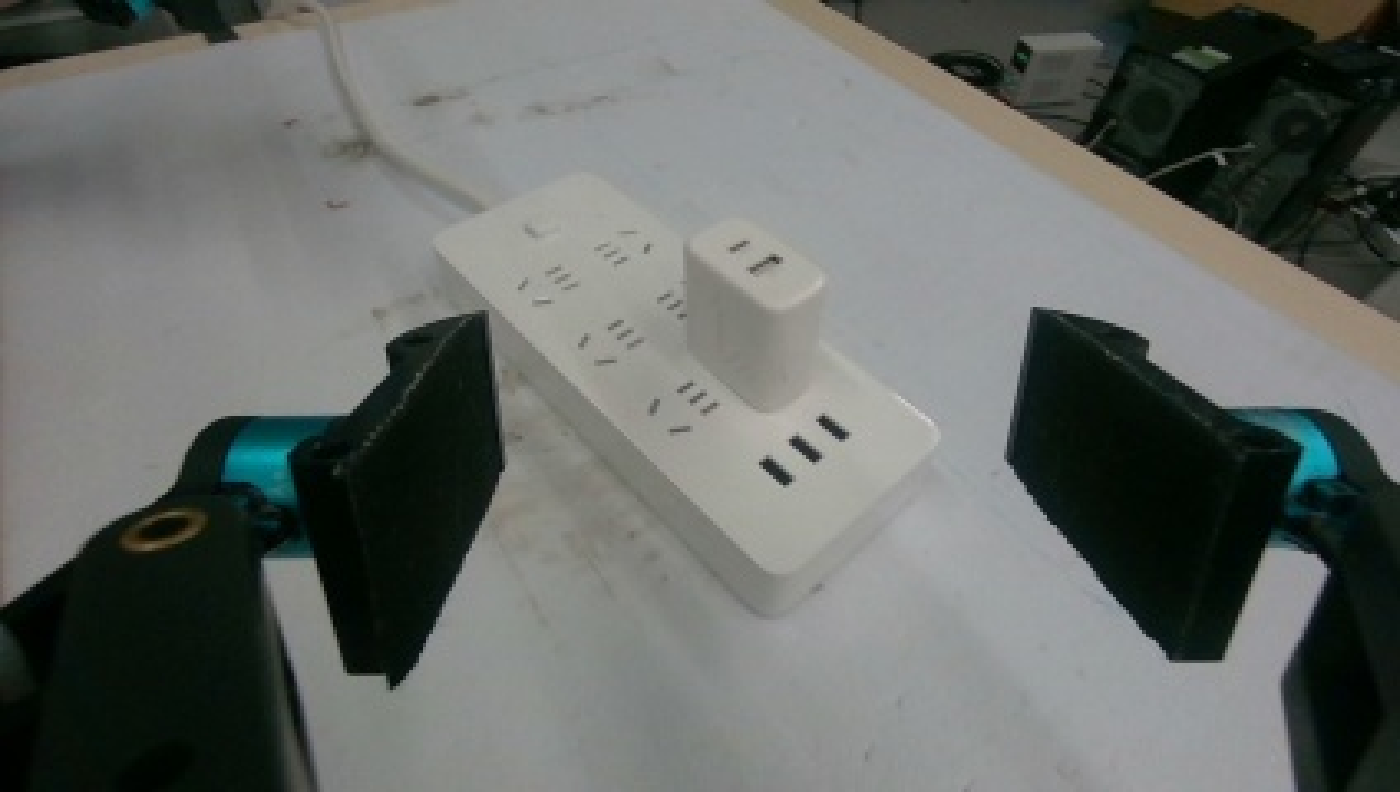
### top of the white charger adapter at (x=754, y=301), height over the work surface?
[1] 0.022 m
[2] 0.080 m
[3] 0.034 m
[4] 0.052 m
[2] 0.080 m

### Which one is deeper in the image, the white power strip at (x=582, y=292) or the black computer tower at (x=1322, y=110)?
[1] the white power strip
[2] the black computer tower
[2] the black computer tower

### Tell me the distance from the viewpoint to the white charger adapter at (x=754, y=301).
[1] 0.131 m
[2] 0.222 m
[2] 0.222 m

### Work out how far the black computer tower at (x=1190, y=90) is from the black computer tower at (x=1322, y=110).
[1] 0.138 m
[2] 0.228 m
[2] 0.228 m

